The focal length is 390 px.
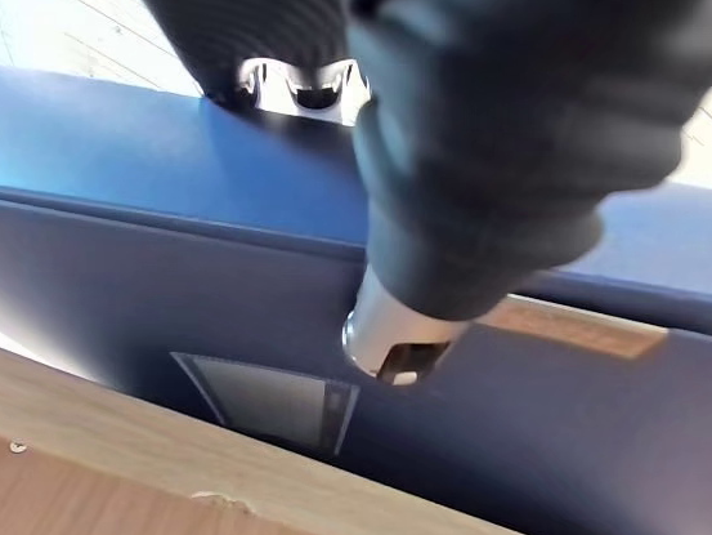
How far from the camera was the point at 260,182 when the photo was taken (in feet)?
0.298

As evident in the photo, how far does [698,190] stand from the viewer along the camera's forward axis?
9.5cm

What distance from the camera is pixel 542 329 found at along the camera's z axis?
0.089 meters

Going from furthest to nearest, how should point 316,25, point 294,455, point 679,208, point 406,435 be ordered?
1. point 406,435
2. point 294,455
3. point 679,208
4. point 316,25

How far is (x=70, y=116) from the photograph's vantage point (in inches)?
3.86

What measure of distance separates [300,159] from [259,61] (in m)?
0.022

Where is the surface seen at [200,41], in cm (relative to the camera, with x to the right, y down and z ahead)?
(-2.9, -4.2, 7.5)

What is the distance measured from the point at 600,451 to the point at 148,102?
16.7cm

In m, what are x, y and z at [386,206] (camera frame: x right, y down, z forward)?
(0.005, -0.009, 0.060)

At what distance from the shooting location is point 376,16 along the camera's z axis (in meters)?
0.048

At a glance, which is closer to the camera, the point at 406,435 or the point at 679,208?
the point at 679,208

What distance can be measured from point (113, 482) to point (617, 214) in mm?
133

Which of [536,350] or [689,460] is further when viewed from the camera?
[689,460]

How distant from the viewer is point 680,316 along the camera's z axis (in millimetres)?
81

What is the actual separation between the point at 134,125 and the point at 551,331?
111mm

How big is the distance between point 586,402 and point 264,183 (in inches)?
3.95

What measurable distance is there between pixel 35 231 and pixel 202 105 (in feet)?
0.163

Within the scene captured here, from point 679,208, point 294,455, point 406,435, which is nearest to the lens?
point 679,208

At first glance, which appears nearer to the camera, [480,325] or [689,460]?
[480,325]

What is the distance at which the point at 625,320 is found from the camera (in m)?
0.088

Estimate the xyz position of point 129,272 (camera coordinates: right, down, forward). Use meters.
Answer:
(-0.057, 0.001, 0.102)

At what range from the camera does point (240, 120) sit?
102mm

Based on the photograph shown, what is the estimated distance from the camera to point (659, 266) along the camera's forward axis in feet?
0.267
